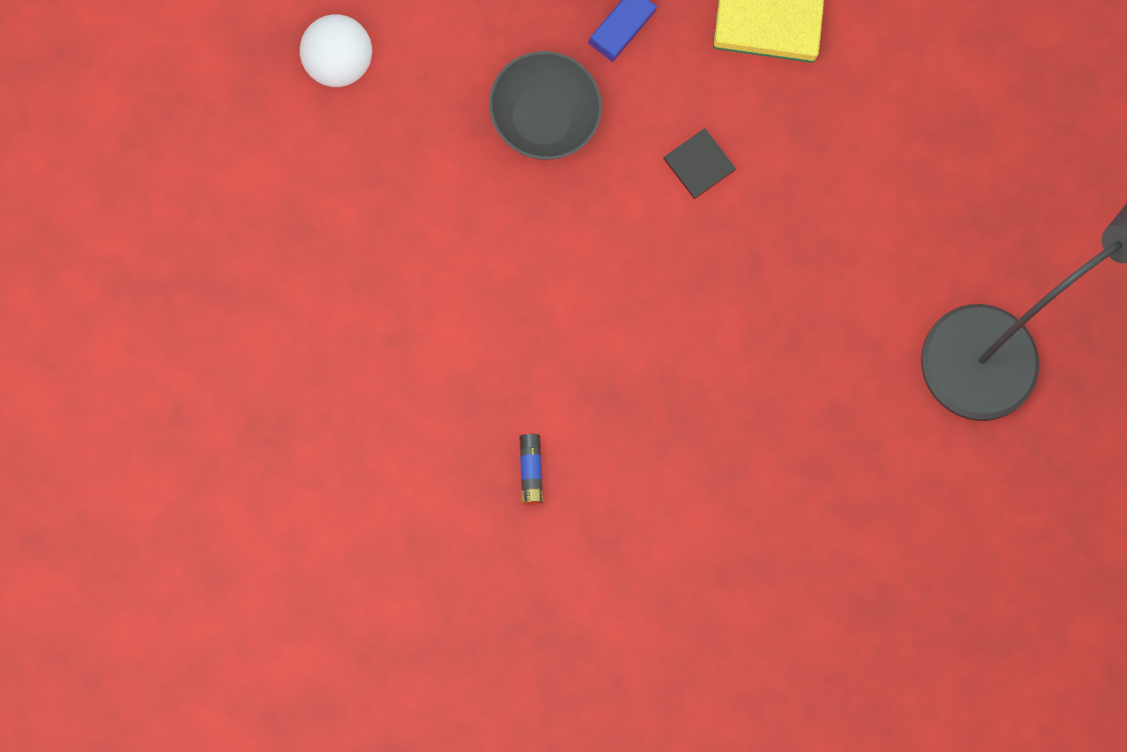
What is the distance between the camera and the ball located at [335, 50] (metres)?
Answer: 3.22
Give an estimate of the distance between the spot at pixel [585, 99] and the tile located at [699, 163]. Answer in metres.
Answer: 0.14
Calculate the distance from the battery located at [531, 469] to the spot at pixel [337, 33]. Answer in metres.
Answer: 0.49
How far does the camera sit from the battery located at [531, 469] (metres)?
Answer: 3.19
